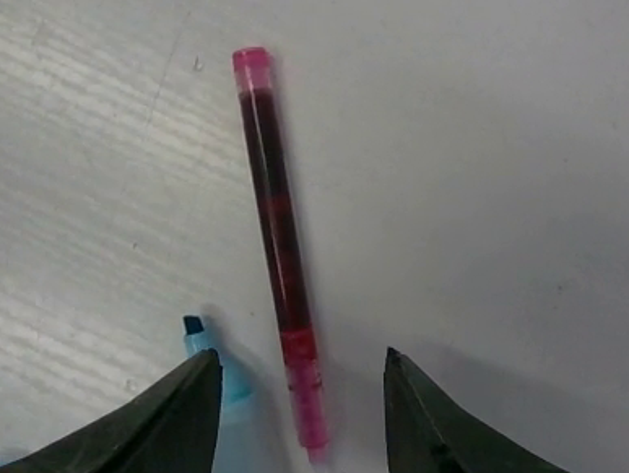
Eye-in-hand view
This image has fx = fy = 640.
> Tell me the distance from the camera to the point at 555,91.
17.0cm.
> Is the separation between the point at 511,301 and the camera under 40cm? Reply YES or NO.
YES.
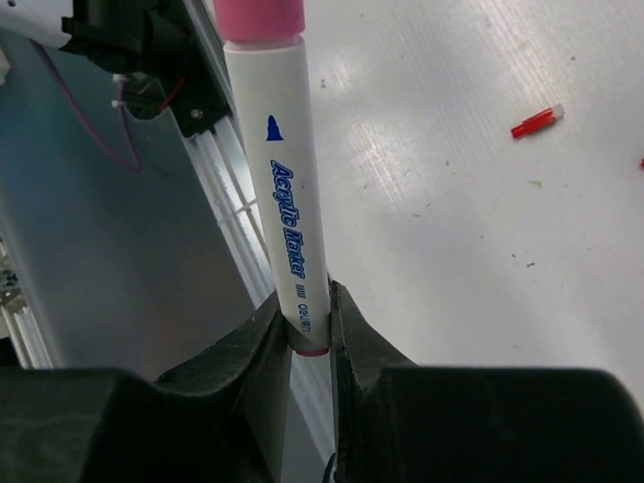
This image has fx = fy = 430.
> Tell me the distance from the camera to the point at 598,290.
34.8cm.
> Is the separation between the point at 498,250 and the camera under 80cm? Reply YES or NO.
YES.
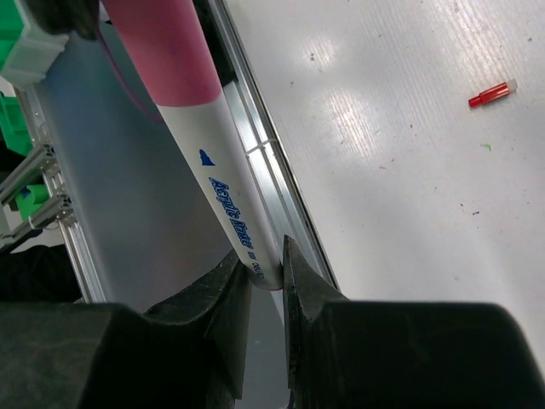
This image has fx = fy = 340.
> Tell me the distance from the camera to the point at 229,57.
47.3cm.
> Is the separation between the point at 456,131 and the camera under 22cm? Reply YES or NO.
NO.
